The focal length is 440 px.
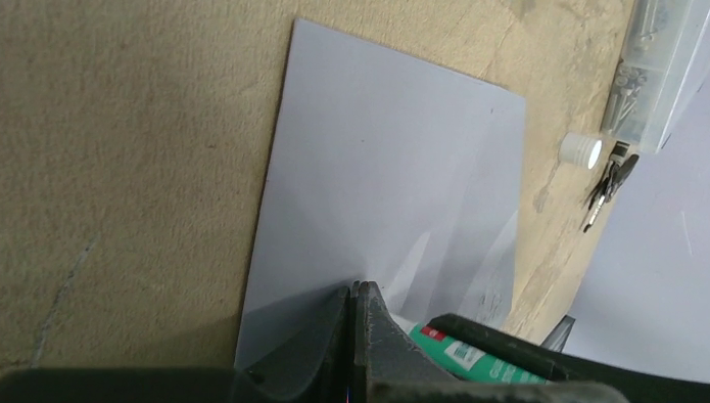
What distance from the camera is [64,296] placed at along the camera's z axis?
0.081 m

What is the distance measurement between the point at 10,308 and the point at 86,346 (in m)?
0.017

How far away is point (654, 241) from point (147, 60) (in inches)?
26.87

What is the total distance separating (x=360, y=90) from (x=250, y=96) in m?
0.034

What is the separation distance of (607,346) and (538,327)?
0.253 m

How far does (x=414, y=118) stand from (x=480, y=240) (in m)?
0.108

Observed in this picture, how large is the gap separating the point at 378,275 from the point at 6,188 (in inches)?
4.49

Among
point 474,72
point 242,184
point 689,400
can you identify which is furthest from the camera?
point 474,72

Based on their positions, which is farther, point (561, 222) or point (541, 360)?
point (561, 222)

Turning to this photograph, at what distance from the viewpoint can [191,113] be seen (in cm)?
8.7

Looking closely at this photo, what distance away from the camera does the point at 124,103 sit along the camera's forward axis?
7.7 centimetres

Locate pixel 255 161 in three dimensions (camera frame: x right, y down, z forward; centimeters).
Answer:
(-2.3, -0.9, 10.2)

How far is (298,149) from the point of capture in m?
0.110

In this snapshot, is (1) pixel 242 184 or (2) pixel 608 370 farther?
(2) pixel 608 370

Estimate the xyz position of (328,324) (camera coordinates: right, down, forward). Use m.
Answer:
(-0.006, 0.030, 0.105)

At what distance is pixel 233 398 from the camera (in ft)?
0.116

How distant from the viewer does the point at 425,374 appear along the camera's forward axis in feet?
0.248

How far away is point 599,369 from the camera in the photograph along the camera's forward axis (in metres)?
0.142

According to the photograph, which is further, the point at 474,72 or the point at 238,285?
the point at 474,72

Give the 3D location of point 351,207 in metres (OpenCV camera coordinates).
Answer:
(-0.001, 0.002, 0.134)

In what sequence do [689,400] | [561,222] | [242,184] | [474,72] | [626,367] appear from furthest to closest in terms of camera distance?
[626,367] → [561,222] → [474,72] → [689,400] → [242,184]

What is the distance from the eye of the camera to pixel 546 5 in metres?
0.187

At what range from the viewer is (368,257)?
15.0 centimetres
